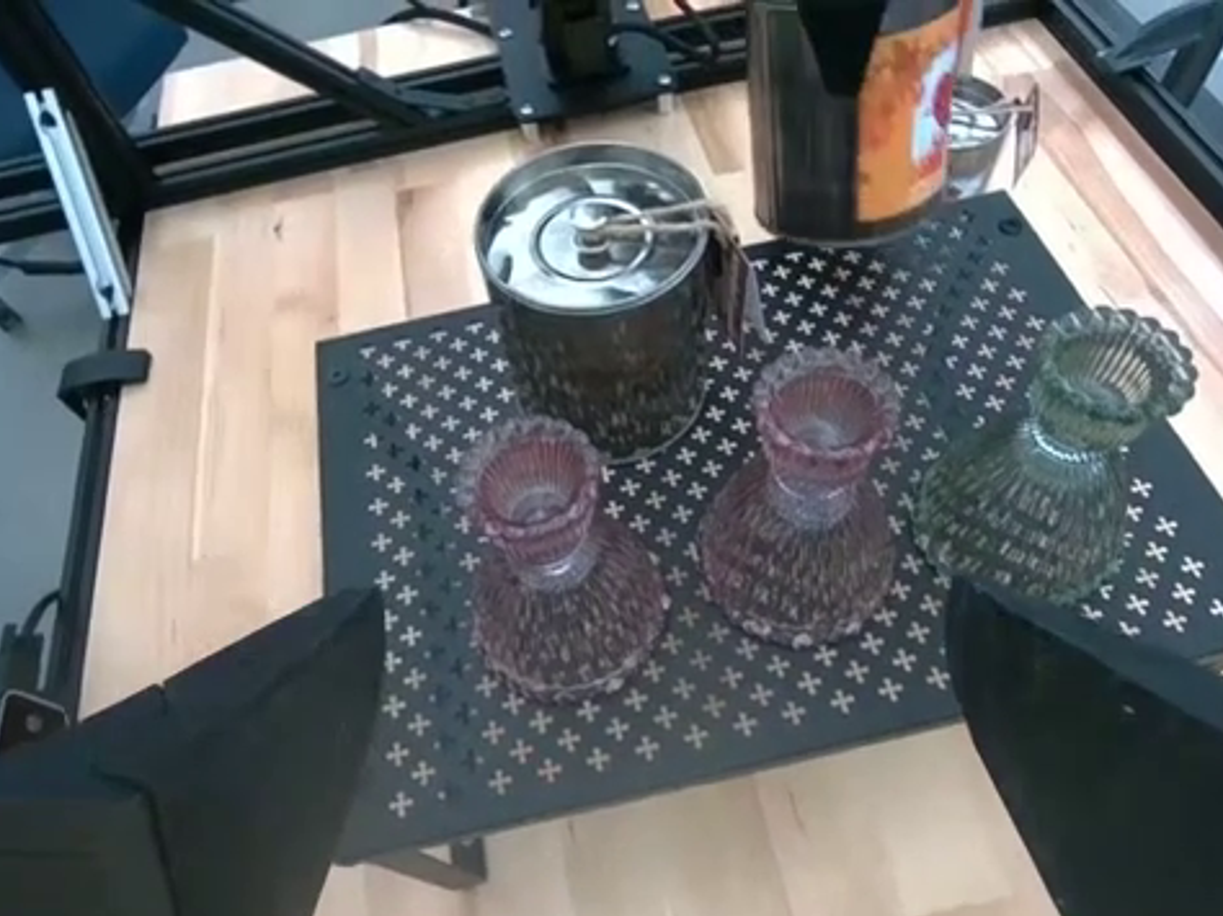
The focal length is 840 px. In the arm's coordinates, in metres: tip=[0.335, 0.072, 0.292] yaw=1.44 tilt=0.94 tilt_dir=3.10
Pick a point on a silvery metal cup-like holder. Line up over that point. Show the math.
Silvery metal cup-like holder: at (599, 295)
Spot straight below the gripper: (703, 890)
Offset right in the picture ≈ -0.018 m
Offset up in the picture ≈ 0.140 m
Picture right, in the arm's axes = (cos(yaw), sin(yaw)) = (cos(1.44), sin(1.44)) = (0.130, 0.991)
Picture up, in the arm's axes = (-sin(yaw), cos(yaw)) = (-0.991, 0.130)
Move = offset right × picture right + offset up × picture up = -0.018 × (0.130, 0.991) + 0.140 × (-0.991, 0.130) = (-0.141, 0.000) m
New position = tip + move = (0.335, 0.072) + (-0.141, 0.000) = (0.194, 0.072) m
Length of the move = √((-0.141)² + 0.000²) = 0.141 m
Already lined up (within 0.02 m)? 0.141 ≥ 0.02, so no
